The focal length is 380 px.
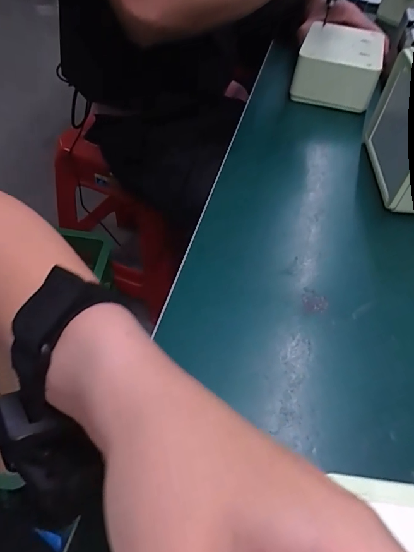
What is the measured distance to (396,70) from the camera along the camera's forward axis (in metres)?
0.412

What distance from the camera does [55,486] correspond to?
0.546 ft

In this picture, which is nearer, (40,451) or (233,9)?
(40,451)

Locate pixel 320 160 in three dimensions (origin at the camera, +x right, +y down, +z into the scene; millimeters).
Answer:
(157, -159, 529)

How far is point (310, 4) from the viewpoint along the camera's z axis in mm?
619

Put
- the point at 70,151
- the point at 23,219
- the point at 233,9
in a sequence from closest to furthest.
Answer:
the point at 23,219 → the point at 233,9 → the point at 70,151

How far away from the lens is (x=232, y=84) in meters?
0.766

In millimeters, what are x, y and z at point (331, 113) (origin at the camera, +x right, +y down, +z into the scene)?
(167, -218, 514)

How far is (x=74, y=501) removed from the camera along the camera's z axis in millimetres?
167

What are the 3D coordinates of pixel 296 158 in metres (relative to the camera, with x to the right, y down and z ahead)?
(0.124, -0.164, 0.535)

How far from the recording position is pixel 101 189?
888 millimetres

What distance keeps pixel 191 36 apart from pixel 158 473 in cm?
51.3

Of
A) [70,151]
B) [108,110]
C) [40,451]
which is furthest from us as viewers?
[70,151]

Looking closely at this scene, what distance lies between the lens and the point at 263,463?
113mm

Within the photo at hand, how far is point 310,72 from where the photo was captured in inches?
19.48

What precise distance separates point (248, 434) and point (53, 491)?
0.101 metres

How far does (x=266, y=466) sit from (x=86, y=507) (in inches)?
3.93

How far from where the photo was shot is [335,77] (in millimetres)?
485

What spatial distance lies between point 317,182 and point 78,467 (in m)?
0.484

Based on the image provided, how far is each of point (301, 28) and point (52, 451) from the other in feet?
2.119

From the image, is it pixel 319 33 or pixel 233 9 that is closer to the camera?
pixel 233 9

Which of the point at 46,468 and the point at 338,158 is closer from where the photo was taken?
the point at 46,468

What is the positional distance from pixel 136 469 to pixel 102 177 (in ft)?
2.708
